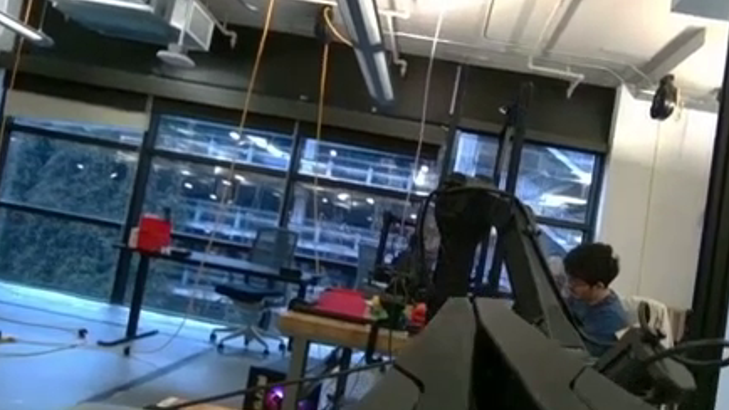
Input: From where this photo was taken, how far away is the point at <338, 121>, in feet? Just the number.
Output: 16.3
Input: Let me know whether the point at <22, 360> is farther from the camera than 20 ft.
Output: no
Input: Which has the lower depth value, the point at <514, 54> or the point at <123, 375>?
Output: point at <123, 375>
